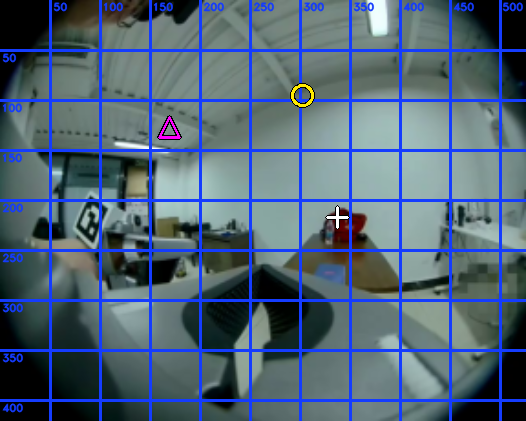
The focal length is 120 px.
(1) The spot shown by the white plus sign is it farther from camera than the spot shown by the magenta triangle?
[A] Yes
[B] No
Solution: B
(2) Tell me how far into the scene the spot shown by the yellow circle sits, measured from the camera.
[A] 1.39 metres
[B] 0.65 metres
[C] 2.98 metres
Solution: A
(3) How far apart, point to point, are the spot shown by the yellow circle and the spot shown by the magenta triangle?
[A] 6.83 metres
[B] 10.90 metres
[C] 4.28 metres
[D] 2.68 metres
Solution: D
